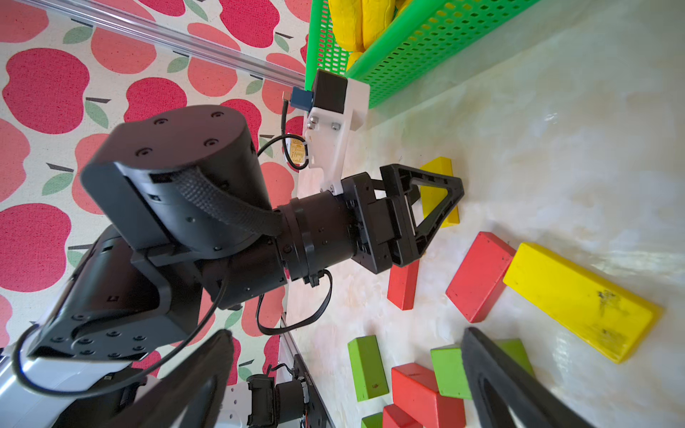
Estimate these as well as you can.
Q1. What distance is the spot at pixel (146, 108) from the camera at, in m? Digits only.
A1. 0.66

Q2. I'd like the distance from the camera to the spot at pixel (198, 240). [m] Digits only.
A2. 0.12

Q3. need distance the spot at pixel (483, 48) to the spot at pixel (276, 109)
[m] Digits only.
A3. 0.73

